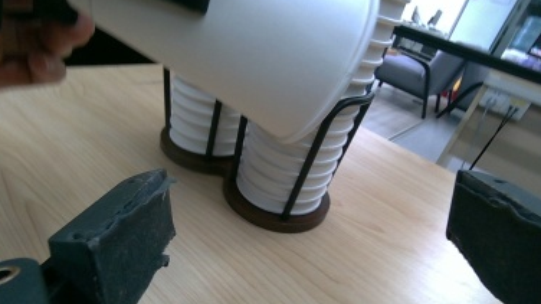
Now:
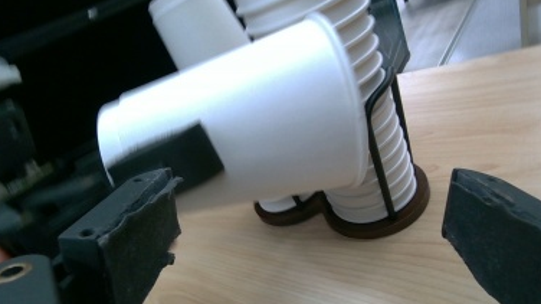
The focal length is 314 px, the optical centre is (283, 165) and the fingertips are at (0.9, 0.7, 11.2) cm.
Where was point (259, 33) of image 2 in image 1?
out of view
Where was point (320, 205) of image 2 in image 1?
[227, 169]
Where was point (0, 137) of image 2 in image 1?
out of view
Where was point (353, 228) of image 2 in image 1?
[243, 204]
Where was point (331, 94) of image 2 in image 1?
[341, 42]
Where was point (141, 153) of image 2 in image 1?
out of view
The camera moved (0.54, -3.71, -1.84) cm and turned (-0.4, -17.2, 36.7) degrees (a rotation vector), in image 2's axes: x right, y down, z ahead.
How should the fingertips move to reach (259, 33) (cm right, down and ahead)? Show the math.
Match in image 1: out of view, so can't triangulate
Estimated depth ~ 20.8 cm
Right of the camera = (x - centre x) * depth / focal length = (259 - 283) * 20.8 / 314 = -1.6 cm
Down from the camera = (y - centre y) * depth / focal length = (33 - 165) * 20.8 / 314 = -8.7 cm
From the fingertips = (right, down, depth) - fingertips = (-1.6, -8.7, 20.8) - (0.9, 0.7, 11.2) = (-2.5, -9.4, 9.6) cm
Between the fingers? no
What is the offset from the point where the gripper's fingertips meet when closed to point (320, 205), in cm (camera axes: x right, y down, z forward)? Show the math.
Match in image 1: (227, 169)
Lens distortion: small
With the camera's turn undone = (227, 169) rotated by (0.4, 17.2, -36.7) degrees = (328, 170)
Disparity in y = 170 - 205 = -35 px
Pixels from centre = 170 - 165 = 5 px
Depth = (focal length * move down - pixels from centre * move ahead) / disparity = (314 * (-3.71) - 5 * (-1.84)) / (-35) = (-1164.94 - (-9.2)) / (-35) = -1155.74 / (-35) = 33.0 cm
Right of the camera = (x - centre x) * depth / focal length = (320 - 283) * 33.0 / 314 = 3.9 cm
Down from the camera = (y - centre y) * depth / focal length = (205 - 165) * 33.0 / 314 = 4.2 cm
From the fingertips = (right, down, depth) - fingertips = (3.9, 4.2, 33.0) - (0.9, 0.7, 11.2) = (3.0, 3.5, 21.8) cm
Between the fingers? no
